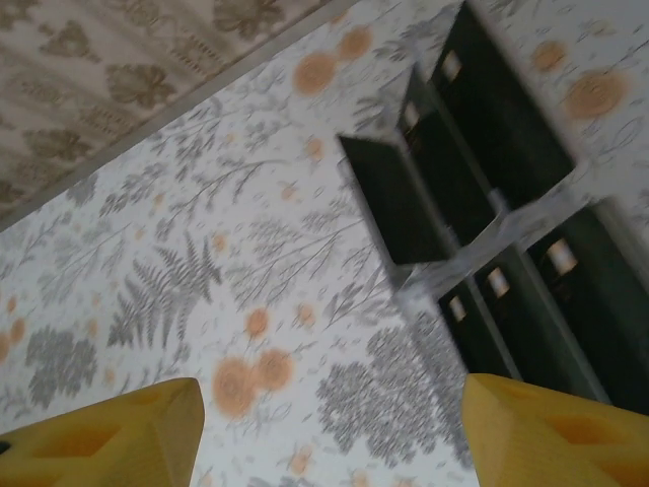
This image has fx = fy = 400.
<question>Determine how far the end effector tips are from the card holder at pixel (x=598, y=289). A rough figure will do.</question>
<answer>Something like 4 inches.</answer>
